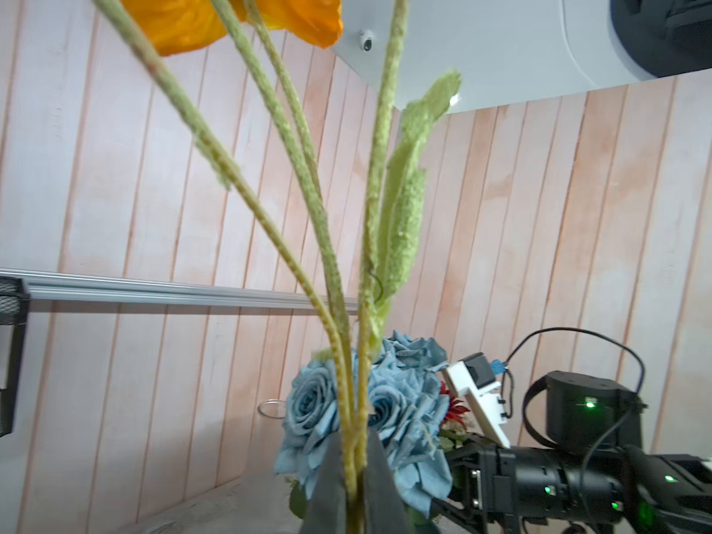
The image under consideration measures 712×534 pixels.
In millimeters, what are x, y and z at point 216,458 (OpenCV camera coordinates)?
(-296, 378, 617)

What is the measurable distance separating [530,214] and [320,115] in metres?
0.549

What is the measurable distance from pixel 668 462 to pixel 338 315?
39.2 cm

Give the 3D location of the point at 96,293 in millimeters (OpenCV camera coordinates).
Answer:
(-362, 35, 411)

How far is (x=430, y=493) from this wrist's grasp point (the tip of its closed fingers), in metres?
0.220

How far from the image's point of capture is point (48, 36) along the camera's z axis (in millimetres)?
386

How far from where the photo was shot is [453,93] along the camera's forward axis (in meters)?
0.084

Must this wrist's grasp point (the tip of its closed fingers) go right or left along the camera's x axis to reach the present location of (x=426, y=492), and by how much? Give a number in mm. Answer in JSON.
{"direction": "right", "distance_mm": 63}

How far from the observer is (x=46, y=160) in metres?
0.393

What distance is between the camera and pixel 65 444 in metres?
0.432

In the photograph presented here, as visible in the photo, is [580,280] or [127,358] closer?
[127,358]

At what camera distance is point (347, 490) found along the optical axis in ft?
0.237

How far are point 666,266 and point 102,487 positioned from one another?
1.059 metres

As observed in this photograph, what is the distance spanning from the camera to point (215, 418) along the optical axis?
2.005ft

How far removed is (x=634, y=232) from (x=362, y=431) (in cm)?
77.2

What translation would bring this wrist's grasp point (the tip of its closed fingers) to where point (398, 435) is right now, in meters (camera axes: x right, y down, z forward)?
(0.032, 0.058, 0.117)

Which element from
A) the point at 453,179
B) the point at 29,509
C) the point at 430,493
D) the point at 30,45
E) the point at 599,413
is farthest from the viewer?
the point at 453,179

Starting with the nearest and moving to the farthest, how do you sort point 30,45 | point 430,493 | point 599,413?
point 430,493
point 599,413
point 30,45

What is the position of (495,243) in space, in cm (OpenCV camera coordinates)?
(35.0, -5.3, 75.8)

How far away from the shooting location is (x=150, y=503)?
1.724 ft

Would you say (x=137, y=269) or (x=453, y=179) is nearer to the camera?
(x=137, y=269)

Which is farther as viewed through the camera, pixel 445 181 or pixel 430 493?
pixel 445 181

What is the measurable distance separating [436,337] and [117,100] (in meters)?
0.801

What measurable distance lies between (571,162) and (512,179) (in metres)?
0.119

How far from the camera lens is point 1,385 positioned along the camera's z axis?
0.378 metres

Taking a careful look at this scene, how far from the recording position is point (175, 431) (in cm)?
55.1

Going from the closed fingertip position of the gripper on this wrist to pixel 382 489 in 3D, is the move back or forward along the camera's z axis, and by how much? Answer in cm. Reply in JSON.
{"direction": "back", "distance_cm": 2.6}
